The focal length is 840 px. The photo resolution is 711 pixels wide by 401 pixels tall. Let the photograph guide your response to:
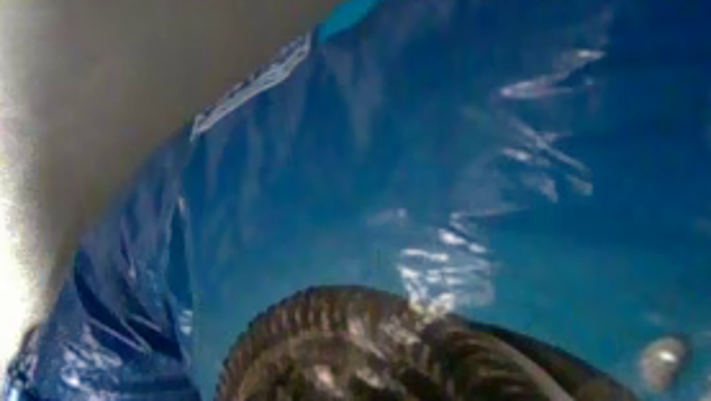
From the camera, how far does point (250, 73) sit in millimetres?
92

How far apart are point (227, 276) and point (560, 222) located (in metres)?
0.034

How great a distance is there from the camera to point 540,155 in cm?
8.5

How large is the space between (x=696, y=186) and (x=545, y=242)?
0.017 meters

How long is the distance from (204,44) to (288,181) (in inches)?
0.74

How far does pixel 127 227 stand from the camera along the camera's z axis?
0.315ft

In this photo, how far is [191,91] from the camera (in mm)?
93

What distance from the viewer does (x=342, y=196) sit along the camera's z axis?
84 millimetres

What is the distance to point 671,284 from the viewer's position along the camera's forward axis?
0.306 ft

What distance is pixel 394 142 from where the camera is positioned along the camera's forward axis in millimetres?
83

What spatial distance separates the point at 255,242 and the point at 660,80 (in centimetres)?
4.4

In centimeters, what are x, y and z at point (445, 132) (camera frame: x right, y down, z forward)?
(0.9, -0.7, 8.3)

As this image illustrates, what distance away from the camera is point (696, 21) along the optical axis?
0.084m

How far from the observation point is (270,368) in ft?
0.252

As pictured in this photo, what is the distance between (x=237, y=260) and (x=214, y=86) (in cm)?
2.1

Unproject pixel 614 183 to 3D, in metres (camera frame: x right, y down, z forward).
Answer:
(0.026, -0.002, 0.087)

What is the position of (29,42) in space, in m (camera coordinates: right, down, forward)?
(-0.036, -0.017, 0.089)

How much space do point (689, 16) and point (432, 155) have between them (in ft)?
0.095
